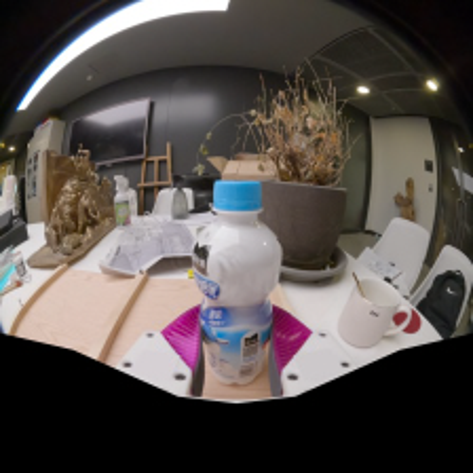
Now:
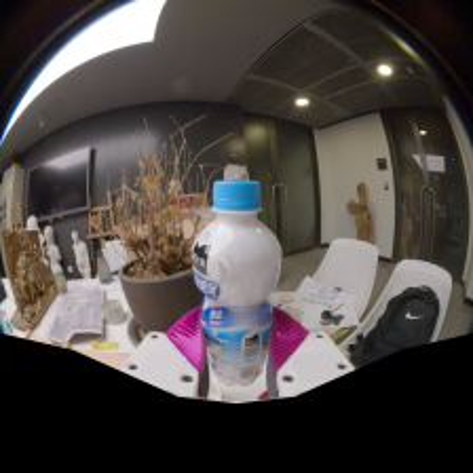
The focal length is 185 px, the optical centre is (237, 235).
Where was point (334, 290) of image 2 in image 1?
[388, 264]
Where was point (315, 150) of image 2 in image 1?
[371, 138]
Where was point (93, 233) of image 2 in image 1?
[146, 182]
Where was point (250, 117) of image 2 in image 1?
[313, 94]
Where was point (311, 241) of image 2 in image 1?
[357, 225]
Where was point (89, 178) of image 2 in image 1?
[147, 128]
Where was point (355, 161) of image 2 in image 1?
[406, 157]
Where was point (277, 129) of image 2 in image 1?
[338, 111]
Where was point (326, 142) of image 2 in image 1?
[381, 132]
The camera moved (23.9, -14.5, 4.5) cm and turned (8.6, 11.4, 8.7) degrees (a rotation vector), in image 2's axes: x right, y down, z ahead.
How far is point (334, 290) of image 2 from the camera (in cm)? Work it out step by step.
Match in image 1: (388, 264)
Lens distortion: too large to triangulate
Estimated depth ≈ 100.2 cm
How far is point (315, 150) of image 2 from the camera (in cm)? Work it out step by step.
Match in image 1: (371, 138)
Lens distortion: too large to triangulate
Estimated depth ≈ 348.3 cm
